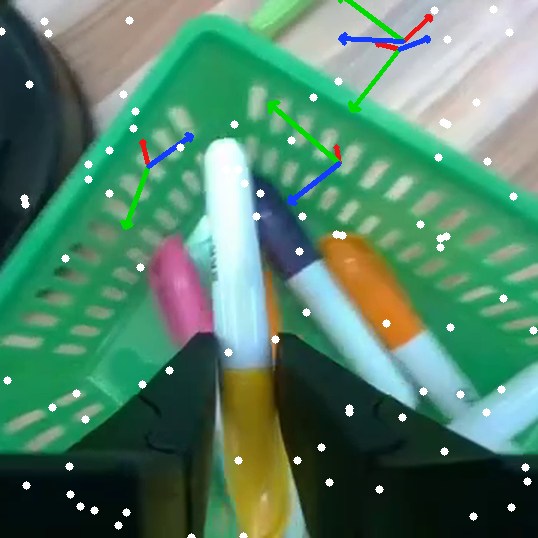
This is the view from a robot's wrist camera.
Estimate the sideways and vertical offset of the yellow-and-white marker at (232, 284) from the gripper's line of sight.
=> Getting the TCP in line with the yellow-and-white marker at (232, 284) takes 0.4 centimetres to the left and 1.9 centimetres up.
